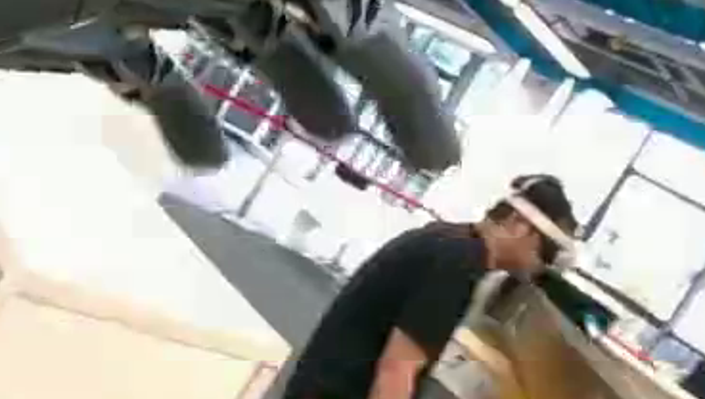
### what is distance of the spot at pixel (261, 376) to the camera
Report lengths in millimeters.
493 mm

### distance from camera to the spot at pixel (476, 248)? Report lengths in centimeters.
186.5 cm

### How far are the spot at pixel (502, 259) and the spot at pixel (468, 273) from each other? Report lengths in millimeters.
115 mm

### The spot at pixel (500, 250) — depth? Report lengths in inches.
74.8 in

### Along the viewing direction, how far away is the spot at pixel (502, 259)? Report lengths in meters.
1.908 m

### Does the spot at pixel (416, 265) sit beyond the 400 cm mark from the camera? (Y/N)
N

